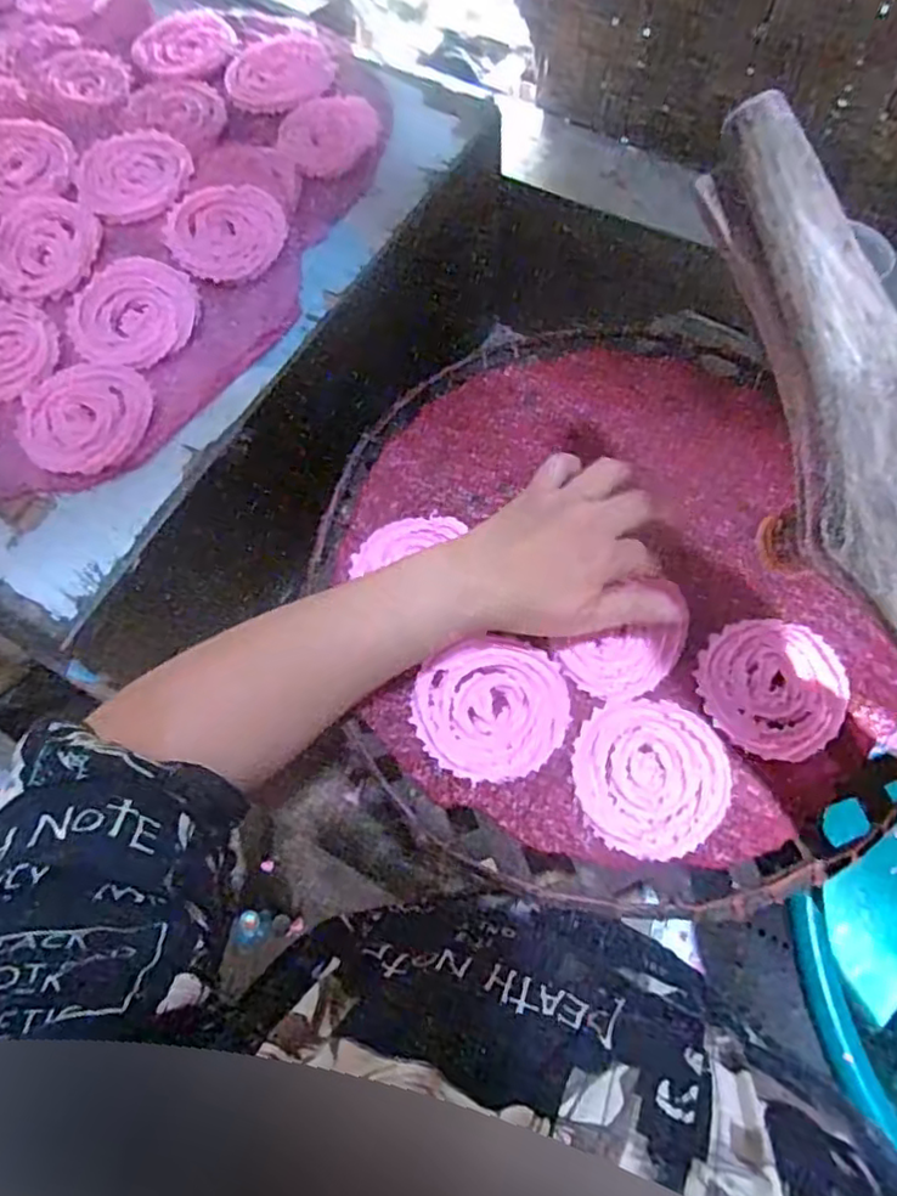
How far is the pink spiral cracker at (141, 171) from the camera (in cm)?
56.5
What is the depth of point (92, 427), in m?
0.483
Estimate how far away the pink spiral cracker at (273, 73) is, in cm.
61.7
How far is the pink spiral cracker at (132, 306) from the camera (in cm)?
51.9
